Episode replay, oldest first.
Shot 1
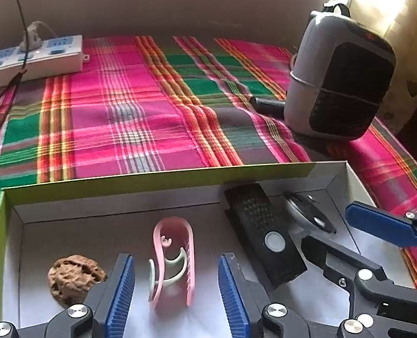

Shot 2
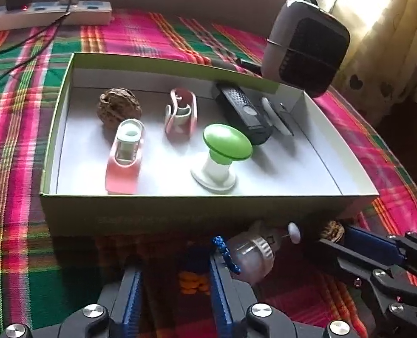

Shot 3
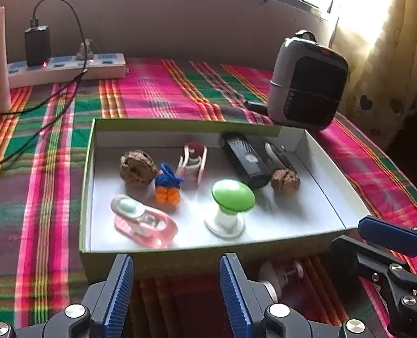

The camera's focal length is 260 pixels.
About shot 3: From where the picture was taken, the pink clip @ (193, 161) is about 24.1 cm away.
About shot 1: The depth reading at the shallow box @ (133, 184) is 14.0 cm.
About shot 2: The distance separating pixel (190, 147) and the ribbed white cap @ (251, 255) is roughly 9.9 cm.
